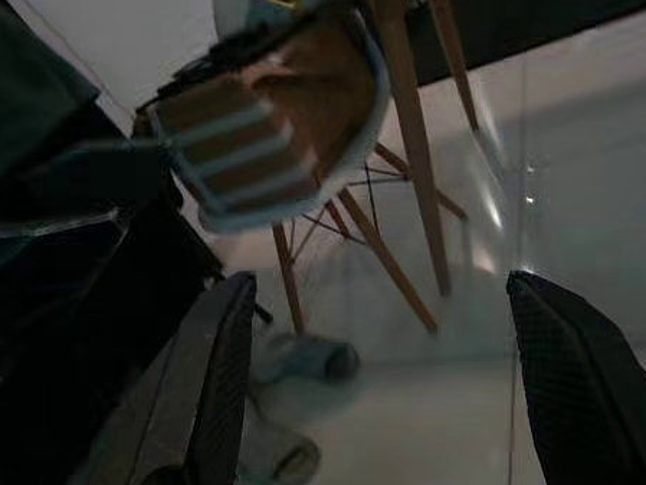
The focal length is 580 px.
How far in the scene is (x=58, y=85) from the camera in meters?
0.816

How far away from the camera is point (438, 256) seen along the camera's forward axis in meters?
1.101

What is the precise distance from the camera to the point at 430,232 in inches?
41.19

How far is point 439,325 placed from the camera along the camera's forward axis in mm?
1155

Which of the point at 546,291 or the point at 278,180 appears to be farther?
the point at 278,180

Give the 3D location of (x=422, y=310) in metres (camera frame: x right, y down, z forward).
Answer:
(0.187, 0.128, 1.124)

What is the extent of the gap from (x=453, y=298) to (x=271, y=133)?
545 millimetres

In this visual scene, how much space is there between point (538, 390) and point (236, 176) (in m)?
0.886

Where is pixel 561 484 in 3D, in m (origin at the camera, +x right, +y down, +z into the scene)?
(0.034, 0.035, 0.086)

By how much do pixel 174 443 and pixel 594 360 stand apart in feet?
0.186

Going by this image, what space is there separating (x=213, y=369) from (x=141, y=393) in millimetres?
11

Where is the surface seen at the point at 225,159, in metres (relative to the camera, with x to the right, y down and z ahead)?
(-0.159, -0.135, 0.937)

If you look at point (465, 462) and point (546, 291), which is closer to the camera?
point (546, 291)

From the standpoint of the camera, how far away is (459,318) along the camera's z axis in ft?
3.760

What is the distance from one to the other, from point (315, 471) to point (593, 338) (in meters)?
1.047

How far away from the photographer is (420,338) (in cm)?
115.9

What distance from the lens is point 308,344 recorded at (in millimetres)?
1233

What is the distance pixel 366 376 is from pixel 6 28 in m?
0.851

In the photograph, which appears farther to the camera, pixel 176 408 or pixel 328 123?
pixel 328 123

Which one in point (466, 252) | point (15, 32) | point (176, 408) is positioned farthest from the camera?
point (466, 252)

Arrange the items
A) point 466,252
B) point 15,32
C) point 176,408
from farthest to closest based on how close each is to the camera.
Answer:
1. point 466,252
2. point 15,32
3. point 176,408

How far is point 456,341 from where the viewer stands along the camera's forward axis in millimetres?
1108

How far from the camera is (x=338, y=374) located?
3.873 ft
